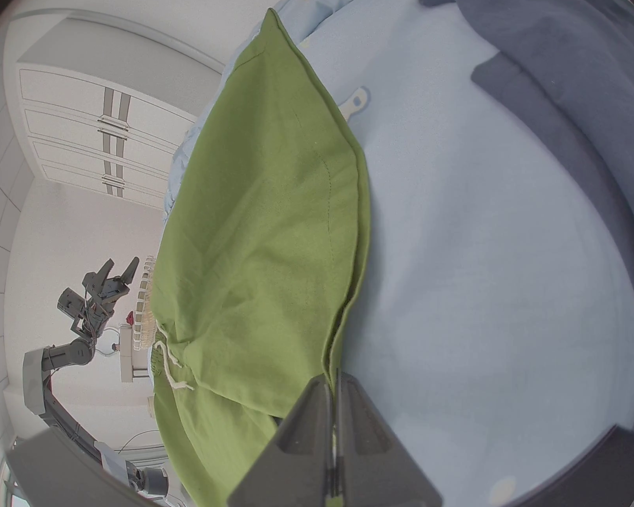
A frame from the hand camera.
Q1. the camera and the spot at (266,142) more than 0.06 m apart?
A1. yes

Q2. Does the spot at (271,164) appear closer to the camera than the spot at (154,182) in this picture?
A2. yes

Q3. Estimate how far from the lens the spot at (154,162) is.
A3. approx. 1.29 m

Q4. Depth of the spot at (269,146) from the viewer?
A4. approx. 0.13 m

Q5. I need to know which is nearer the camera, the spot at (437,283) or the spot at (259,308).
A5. the spot at (437,283)

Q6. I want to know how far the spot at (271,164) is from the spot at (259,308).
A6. approx. 0.10 m

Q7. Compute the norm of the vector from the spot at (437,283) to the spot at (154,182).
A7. approx. 2.20 m

